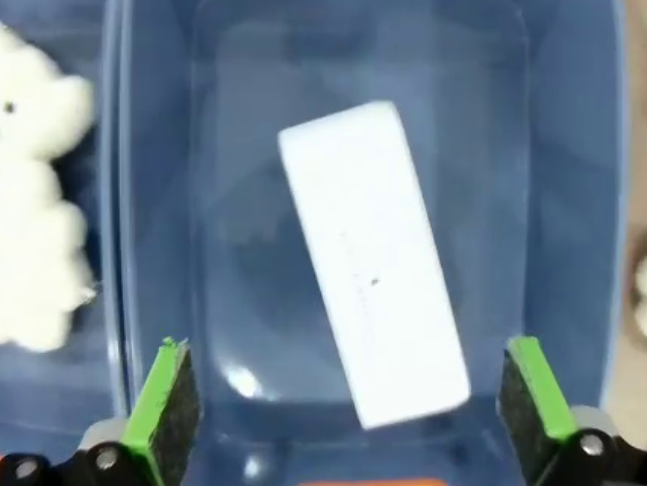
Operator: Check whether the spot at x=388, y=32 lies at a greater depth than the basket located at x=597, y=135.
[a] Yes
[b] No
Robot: [a] Yes
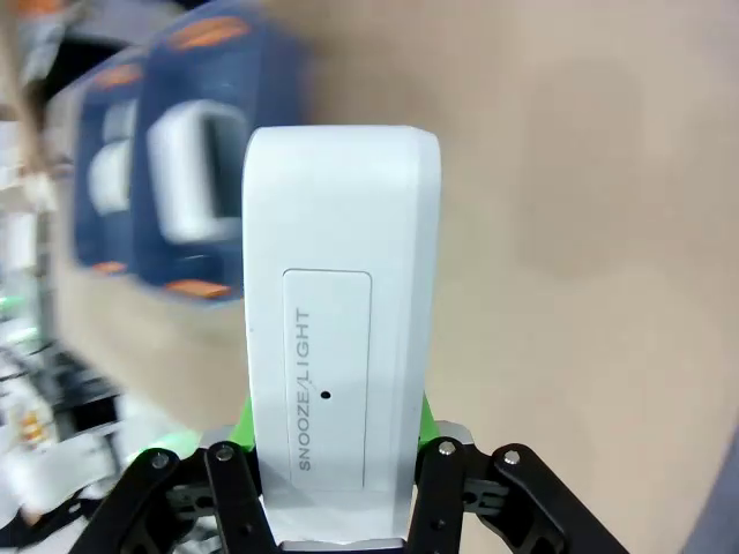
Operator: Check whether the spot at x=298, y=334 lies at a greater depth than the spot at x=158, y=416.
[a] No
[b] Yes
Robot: [a] No
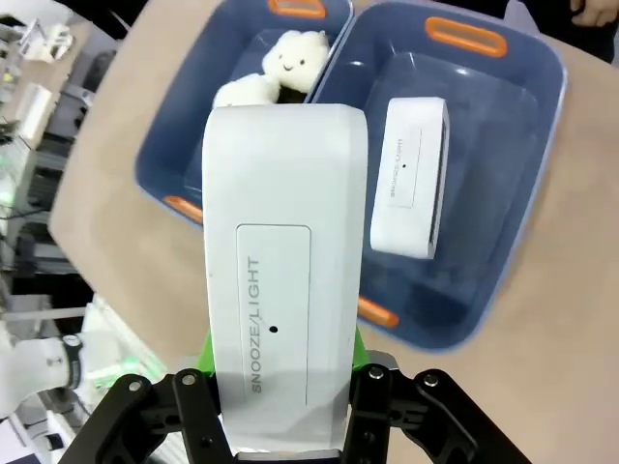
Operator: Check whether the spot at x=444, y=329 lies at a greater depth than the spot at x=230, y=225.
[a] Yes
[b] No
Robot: [a] Yes
